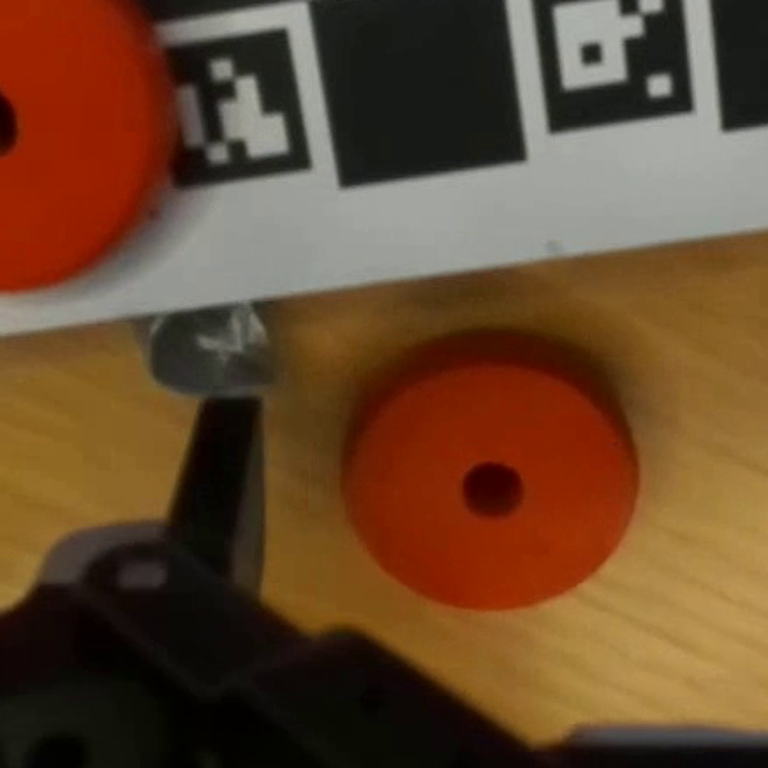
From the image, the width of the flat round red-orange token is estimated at 3.6 centimeters.
